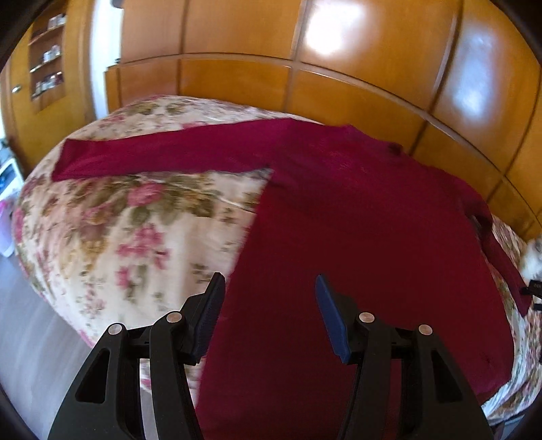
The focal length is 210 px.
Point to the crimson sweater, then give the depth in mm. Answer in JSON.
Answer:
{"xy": [355, 237], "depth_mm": 226}

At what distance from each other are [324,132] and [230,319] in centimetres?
36.8

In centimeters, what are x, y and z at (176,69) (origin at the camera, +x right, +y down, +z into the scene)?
(-32.6, -54.3, 51.9)

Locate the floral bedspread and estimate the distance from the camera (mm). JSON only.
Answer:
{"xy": [118, 219], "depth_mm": 192}

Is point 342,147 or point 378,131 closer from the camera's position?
point 342,147

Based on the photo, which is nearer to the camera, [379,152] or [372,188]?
[372,188]

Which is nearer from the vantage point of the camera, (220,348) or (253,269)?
(220,348)

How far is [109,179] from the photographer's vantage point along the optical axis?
23.3 cm

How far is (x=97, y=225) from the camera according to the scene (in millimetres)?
180

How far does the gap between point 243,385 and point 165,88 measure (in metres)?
0.862

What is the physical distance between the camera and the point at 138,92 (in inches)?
23.93

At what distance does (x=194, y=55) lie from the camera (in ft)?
1.557

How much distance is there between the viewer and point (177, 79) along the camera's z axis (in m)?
0.548

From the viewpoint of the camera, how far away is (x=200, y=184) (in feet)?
0.836

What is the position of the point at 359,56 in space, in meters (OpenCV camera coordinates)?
(0.229, -0.440, 0.370)

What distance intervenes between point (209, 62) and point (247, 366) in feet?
2.408

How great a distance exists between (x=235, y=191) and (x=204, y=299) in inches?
7.19

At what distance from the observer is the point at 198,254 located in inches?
7.23

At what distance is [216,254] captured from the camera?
187 millimetres
